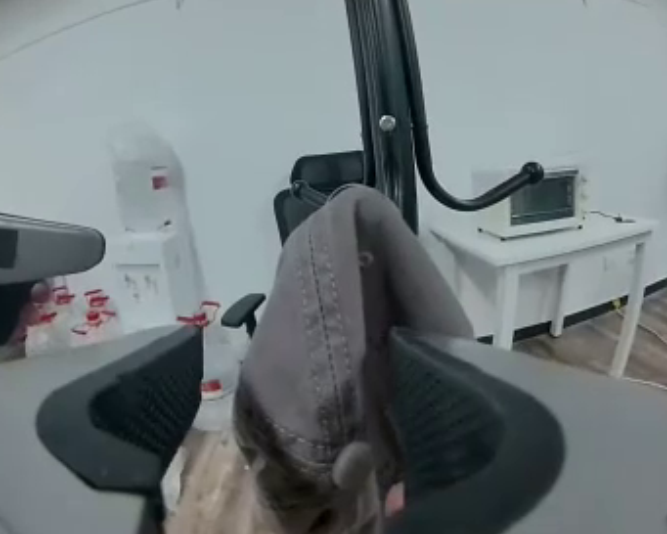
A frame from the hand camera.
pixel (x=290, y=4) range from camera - 1.16m.
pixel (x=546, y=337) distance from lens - 1.84m.
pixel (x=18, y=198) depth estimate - 1.37m.
